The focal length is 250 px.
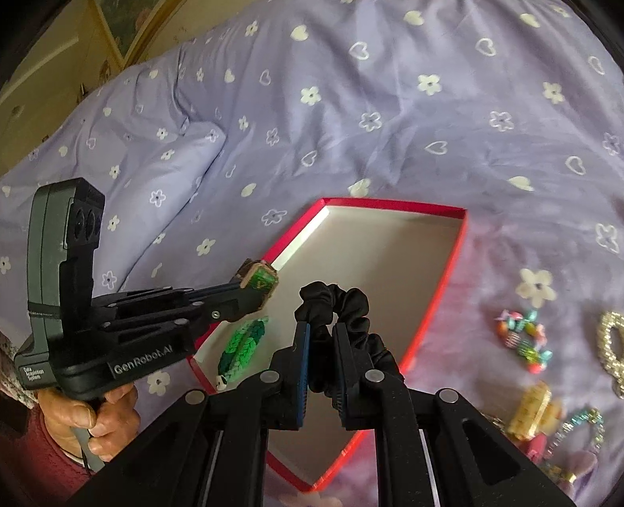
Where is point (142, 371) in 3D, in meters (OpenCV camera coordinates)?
(-0.080, 0.054, 0.084)

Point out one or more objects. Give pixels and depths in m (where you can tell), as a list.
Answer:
- pearl bracelet (615, 351)
- black scrunchie (345, 307): 0.132 m
- colourful bead bracelet (524, 339)
- pillow (154, 152)
- yellow clip (530, 411)

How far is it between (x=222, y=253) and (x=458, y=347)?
0.356m

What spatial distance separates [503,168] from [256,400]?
368mm

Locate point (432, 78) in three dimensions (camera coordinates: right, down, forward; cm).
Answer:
(20.9, -31.2, 31.0)

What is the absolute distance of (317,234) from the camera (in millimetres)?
337

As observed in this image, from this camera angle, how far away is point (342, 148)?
16.61 inches

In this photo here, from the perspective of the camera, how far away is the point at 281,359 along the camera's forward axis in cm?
9.2

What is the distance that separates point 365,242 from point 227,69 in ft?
1.929

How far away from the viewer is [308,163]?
451 mm

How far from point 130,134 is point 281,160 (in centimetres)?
59.9

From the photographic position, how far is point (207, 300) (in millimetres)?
148

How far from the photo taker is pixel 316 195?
0.393 meters

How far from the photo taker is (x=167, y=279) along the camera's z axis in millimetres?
401

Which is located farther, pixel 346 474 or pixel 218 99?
pixel 218 99

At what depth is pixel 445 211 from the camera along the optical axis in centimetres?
23.4

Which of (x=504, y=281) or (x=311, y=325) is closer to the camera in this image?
(x=311, y=325)

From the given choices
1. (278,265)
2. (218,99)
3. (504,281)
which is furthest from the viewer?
(218,99)
